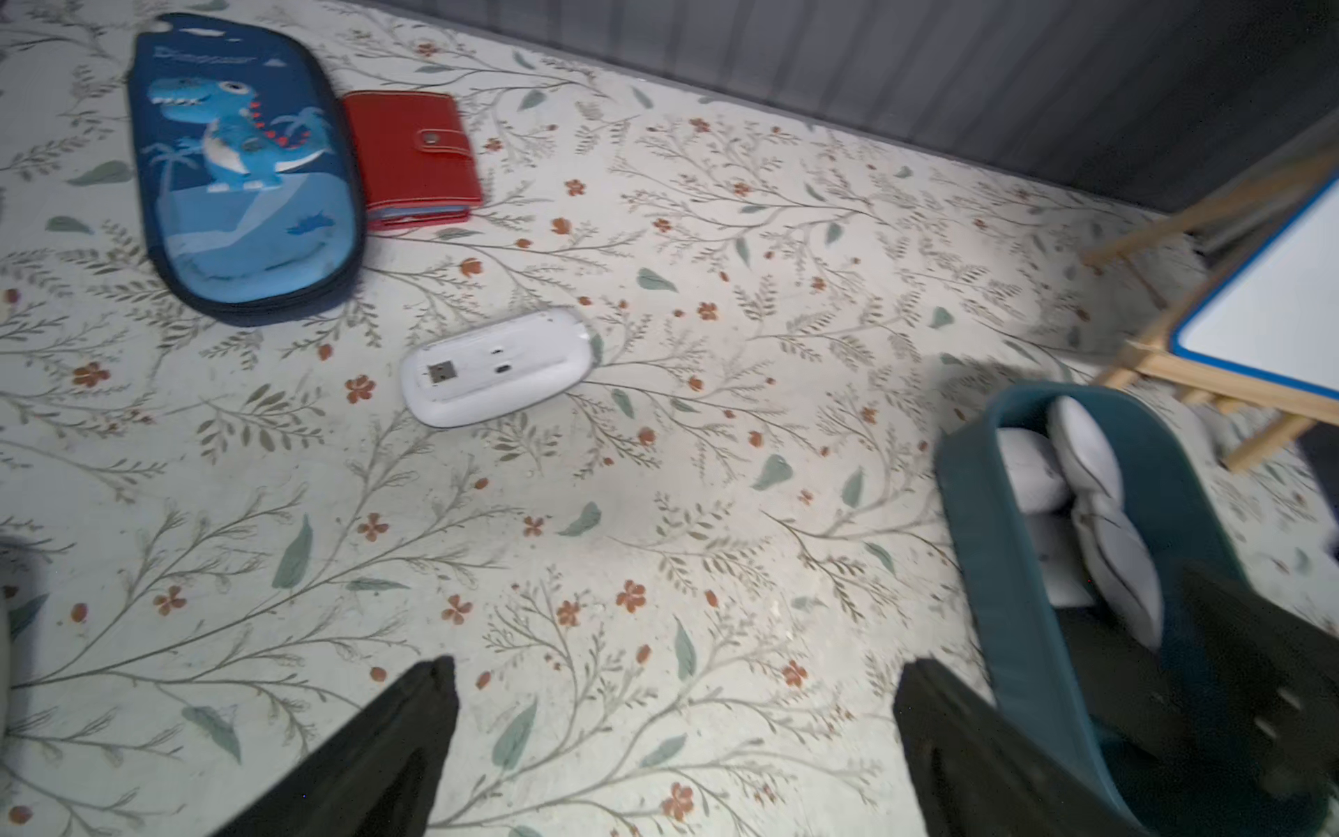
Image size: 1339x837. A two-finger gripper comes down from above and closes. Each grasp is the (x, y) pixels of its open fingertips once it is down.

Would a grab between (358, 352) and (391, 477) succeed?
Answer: No

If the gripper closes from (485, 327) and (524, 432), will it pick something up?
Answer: Yes

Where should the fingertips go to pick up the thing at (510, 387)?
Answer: [[453, 326], [517, 444]]

